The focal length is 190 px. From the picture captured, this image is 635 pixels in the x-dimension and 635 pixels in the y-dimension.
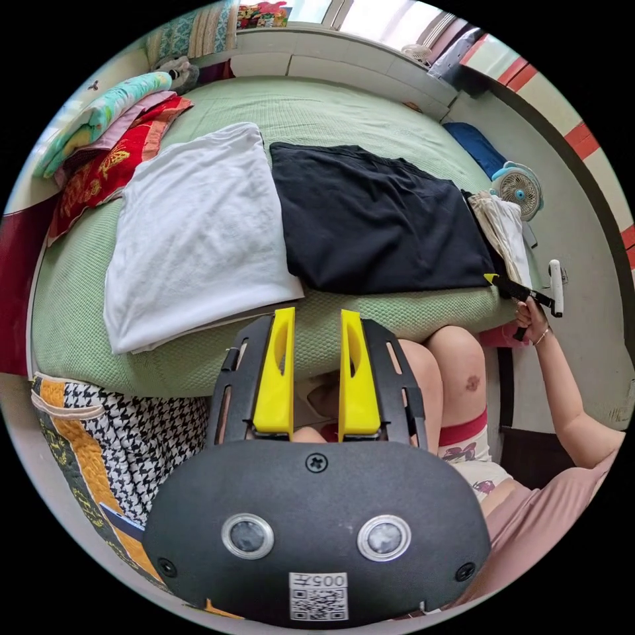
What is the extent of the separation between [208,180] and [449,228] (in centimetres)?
54.6

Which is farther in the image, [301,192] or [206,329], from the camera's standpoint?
[301,192]

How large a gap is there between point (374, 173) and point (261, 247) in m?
0.35

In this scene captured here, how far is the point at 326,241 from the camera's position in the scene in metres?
0.30

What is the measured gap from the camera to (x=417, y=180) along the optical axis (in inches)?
15.46

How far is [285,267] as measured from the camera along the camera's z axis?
248 millimetres

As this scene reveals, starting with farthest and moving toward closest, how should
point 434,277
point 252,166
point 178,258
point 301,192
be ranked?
point 434,277 → point 301,192 → point 252,166 → point 178,258

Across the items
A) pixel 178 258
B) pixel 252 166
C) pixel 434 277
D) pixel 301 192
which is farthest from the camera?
pixel 434 277

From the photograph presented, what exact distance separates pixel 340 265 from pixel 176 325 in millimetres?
255

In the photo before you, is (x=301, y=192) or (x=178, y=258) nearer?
(x=178, y=258)

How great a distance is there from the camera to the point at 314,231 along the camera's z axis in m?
0.29

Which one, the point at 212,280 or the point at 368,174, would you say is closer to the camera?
the point at 212,280

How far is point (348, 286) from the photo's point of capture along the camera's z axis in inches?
11.55

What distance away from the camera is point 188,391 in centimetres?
24.8

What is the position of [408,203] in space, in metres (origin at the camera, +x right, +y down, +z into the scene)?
(0.210, -0.285, 0.367)

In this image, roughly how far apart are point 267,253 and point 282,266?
0.089 feet

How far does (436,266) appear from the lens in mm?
348

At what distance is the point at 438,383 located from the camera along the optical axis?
0.853ft

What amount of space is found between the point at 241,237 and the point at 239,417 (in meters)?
0.23

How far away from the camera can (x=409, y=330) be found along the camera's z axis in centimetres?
33.1

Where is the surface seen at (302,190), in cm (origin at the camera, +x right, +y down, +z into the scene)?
(-3.5, -24.3, 29.6)

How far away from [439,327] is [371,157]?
45.4 centimetres

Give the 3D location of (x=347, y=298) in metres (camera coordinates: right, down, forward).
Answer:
(0.043, -0.038, 0.302)
